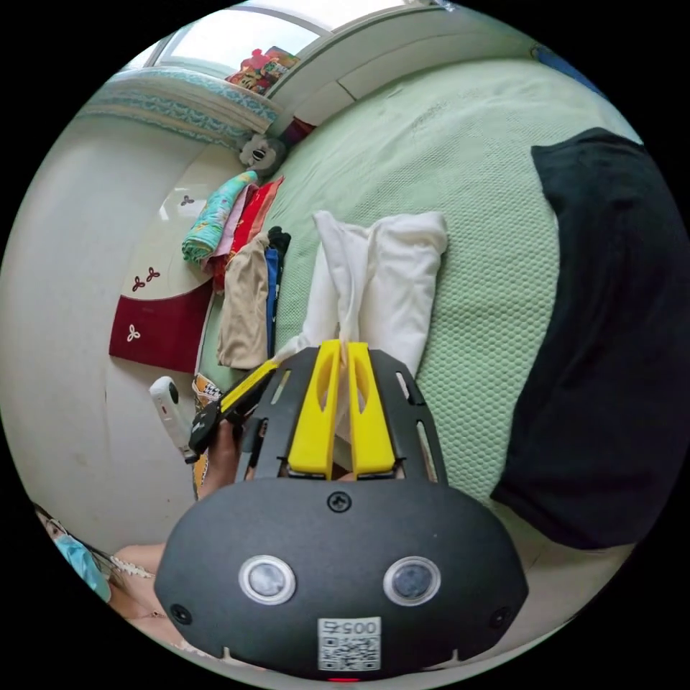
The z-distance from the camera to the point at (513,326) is 14.8 cm.
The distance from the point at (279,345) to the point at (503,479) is 45.9 cm.
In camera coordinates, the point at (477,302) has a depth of 17.9 cm.
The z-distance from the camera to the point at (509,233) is 15.6 cm.
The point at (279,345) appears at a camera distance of 45.4 cm.
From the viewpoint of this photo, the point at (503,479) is 11.6 cm away.
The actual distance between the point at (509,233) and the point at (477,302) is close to 9.5 cm.
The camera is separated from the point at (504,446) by 13.7 cm.
